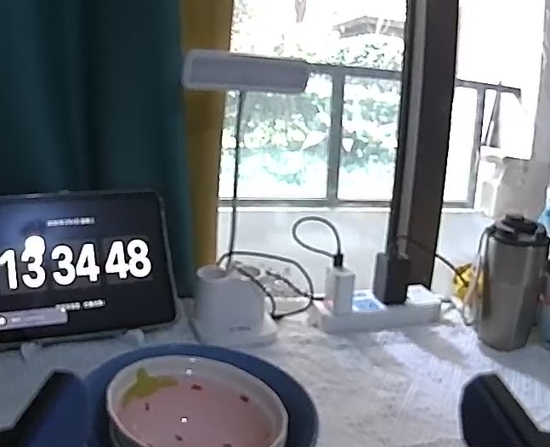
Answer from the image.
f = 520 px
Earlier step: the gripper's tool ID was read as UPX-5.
Need to know the nearer one: the pink strawberry bowl @ (x=194, y=415) or point (x=214, y=92).
the pink strawberry bowl @ (x=194, y=415)

Distance of point (x=218, y=343) from the lens?
about 0.620 meters

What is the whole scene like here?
A table with a pale covering stands beside a bright window, with a dark teal and a yellow curtain on the left. On it are a tablet with a large digital clock display, a white lamp, a power strip with plugs and cables, a metal flask and a bowl with a pink interior. Greenery and a railing can be seen outside, and two dark gripper fingers show at the bottom edges.

From where the camera is, is point (x=147, y=205) the more distant one compared to point (x=413, y=432)?
yes

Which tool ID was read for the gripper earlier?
The gripper's tool ID was read as UPX-5.

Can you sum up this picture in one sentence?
A table by a window holds a tablet showing the time, a white desk lamp, a power strip with chargers, a metal flask and a pink-and-white bowl.

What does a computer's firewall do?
Filters network traffic to block unwanted connections.

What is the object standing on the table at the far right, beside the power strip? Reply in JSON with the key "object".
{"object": "metal flask with a dark lid"}

